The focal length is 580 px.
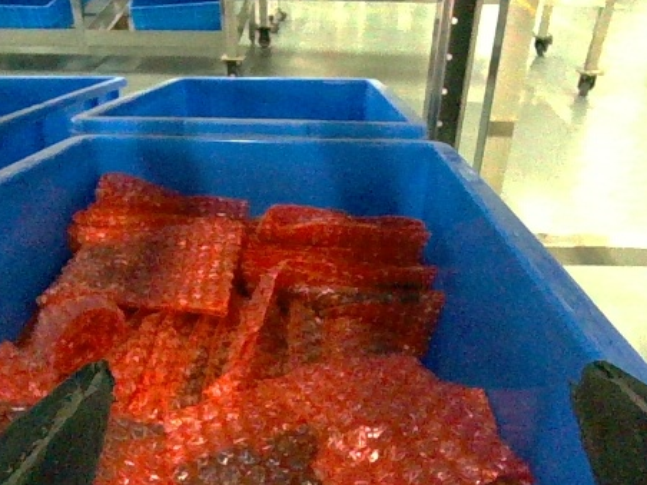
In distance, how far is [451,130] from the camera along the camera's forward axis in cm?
82.0

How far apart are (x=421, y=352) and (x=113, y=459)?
0.260 meters

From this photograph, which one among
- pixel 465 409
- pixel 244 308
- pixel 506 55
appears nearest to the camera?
pixel 465 409

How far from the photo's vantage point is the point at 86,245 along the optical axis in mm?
459

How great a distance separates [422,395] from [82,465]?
8.25 inches

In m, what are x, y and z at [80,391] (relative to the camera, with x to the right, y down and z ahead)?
(-0.037, 0.023, 0.085)

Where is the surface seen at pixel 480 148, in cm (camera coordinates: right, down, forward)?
(21.5, -13.1, 81.3)

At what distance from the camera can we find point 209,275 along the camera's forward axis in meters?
0.403

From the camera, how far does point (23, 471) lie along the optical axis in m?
0.069

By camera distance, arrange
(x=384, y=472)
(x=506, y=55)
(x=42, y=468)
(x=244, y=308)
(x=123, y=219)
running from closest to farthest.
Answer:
(x=42, y=468), (x=384, y=472), (x=244, y=308), (x=123, y=219), (x=506, y=55)

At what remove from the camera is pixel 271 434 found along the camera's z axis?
0.259m

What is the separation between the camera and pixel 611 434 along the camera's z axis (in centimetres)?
9.4

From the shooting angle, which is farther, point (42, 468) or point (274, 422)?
point (274, 422)

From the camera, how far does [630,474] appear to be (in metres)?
0.090

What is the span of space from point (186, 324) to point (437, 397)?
0.173m

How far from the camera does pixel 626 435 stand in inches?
3.55

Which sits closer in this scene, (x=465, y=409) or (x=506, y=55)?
(x=465, y=409)

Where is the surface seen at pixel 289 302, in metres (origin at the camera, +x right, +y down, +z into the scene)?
(-0.025, 0.044, 0.420)

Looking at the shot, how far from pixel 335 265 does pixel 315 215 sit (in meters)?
0.047

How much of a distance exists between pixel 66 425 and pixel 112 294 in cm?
32.6

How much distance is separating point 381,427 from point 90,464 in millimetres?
179

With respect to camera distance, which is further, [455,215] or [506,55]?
[506,55]

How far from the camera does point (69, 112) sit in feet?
2.437
